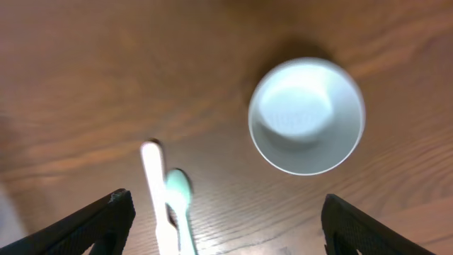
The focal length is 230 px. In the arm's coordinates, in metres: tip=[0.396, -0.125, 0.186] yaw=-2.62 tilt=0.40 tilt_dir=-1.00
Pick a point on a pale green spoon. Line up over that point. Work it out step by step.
Pale green spoon: at (178, 197)
Spot straight below the gripper: (228, 149)
Gap right in the image ≈ -0.063 m
Gap up in the image ≈ -0.064 m
Image right, in the arm's axes = (cos(yaw), sin(yaw)) = (cos(-2.62), sin(-2.62)) = (-0.867, -0.498)
Image up, in the arm's axes = (-sin(yaw), cos(yaw)) = (0.498, -0.867)
Move = gap right × image right + gap up × image up = -0.063 × (-0.867, -0.498) + (-0.064) × (0.498, -0.867) = (0.023, 0.087) m
New position = tip + move = (0.396, -0.125) + (0.023, 0.087) = (0.419, -0.038) m
Distance to move = √(0.023² + 0.087²) = 0.090 m
Lined up already (within 0.02 m)? 0.090 ≥ 0.02, so no
